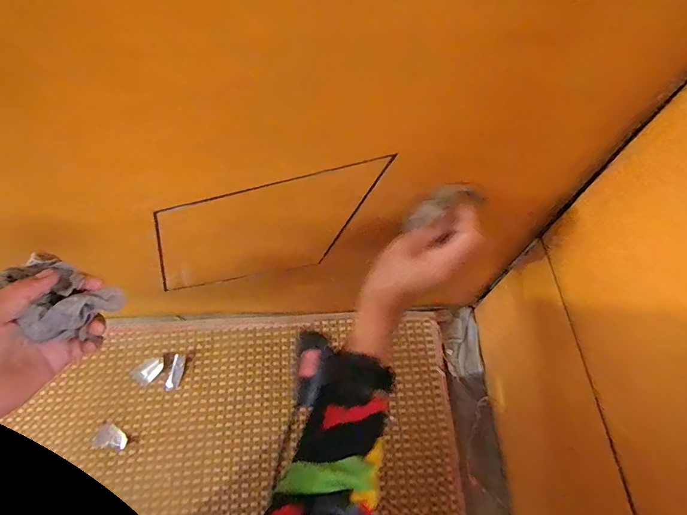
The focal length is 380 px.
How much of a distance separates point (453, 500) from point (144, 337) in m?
0.552

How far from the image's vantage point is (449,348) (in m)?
0.642

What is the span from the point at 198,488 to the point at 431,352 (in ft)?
1.349

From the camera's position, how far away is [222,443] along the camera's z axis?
58.8 cm

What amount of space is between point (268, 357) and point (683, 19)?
0.610 m

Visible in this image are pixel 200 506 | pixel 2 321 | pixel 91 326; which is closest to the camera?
pixel 2 321

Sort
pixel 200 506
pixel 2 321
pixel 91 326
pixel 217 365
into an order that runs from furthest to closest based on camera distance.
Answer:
pixel 217 365
pixel 200 506
pixel 91 326
pixel 2 321

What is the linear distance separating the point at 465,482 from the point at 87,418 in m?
0.594

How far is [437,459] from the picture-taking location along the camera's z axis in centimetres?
57.5

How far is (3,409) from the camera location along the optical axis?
29.2 cm

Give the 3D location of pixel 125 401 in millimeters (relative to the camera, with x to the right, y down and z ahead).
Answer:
(-350, 231, 613)

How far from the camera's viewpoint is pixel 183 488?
1.840 feet

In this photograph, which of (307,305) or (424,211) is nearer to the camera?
(424,211)

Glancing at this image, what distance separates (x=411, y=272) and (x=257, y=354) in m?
0.383

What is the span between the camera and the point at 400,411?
2.010 feet

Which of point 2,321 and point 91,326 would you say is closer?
point 2,321

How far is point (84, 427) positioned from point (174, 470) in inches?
6.42

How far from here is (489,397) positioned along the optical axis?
590 millimetres

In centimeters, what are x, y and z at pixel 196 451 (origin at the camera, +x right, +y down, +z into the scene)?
(-22.5, 29.7, 58.3)

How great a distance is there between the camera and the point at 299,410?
1.250 ft

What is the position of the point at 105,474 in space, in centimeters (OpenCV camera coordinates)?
(-35.4, 32.3, 56.9)

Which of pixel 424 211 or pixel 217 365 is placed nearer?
pixel 424 211

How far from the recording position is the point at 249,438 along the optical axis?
1.931 ft
